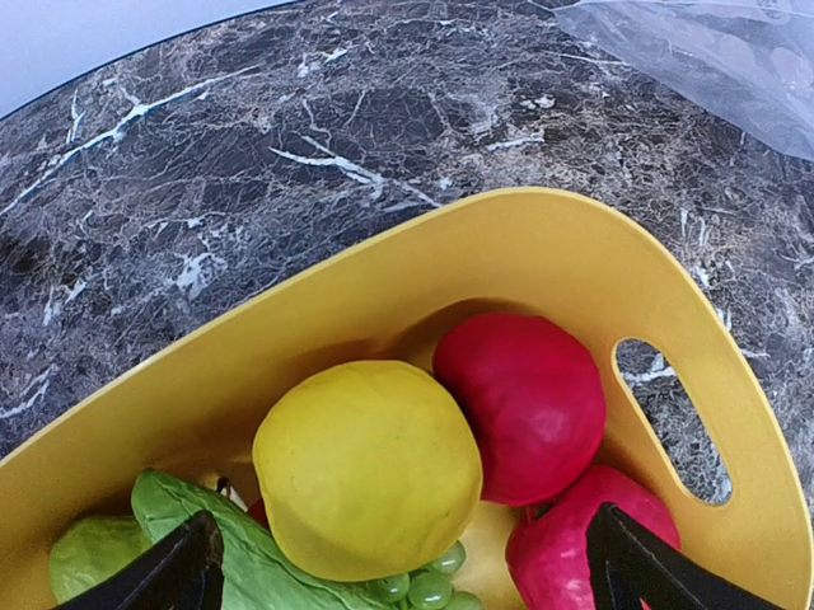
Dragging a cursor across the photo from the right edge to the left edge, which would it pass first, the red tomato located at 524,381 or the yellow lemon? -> the red tomato
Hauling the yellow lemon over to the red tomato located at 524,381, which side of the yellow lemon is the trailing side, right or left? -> left
